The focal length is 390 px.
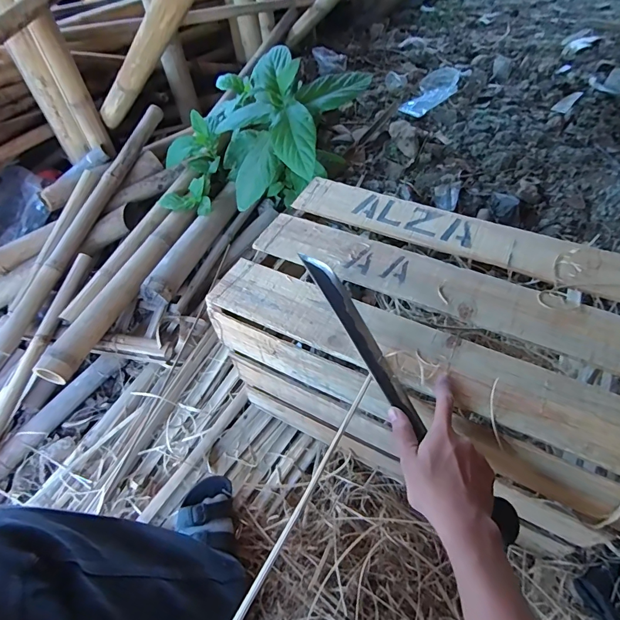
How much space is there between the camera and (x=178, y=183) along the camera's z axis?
3.800 feet

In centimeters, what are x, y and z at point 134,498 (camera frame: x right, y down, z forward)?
(-33.1, 35.5, 72.7)

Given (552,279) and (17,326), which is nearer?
(552,279)

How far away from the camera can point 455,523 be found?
1.142ft

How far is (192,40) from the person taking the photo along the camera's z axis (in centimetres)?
148.5

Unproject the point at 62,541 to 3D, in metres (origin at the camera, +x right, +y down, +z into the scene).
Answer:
(-0.250, 0.234, 0.391)

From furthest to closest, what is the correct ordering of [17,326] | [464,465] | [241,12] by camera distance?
[241,12]
[17,326]
[464,465]

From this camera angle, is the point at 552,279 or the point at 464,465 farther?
the point at 552,279

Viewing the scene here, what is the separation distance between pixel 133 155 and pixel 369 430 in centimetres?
107.7

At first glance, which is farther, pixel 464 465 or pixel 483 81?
pixel 483 81

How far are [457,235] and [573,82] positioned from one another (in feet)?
4.926

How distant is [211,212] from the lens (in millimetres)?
1086

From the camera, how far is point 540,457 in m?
0.423

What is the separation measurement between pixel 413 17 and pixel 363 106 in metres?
0.975

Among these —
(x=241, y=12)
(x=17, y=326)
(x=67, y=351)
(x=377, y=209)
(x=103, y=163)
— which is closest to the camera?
(x=377, y=209)

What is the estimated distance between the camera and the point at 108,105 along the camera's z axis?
1128 mm

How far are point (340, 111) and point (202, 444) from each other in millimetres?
1384

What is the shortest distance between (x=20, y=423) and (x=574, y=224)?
1.547 m

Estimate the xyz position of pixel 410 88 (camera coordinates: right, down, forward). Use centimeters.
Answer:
(42.0, -92.3, 161.6)

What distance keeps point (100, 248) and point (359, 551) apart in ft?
3.245

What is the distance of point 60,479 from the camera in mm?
766

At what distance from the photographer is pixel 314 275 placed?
0.501 m

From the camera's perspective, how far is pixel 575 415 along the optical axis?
0.421 meters
